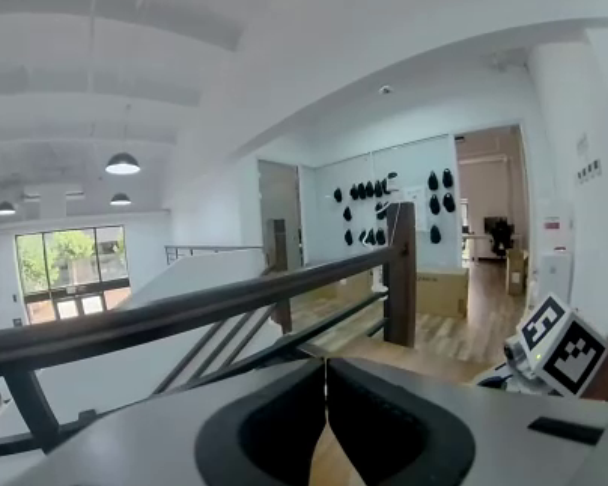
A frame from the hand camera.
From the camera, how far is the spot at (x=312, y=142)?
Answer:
13.6 ft
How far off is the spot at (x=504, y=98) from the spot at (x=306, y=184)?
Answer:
10.9 ft
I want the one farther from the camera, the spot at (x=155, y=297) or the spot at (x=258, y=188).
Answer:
The spot at (x=258, y=188)
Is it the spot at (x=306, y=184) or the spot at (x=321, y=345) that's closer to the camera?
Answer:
The spot at (x=321, y=345)
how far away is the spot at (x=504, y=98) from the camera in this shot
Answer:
6.3 ft
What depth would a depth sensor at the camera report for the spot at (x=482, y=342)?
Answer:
5.4 ft
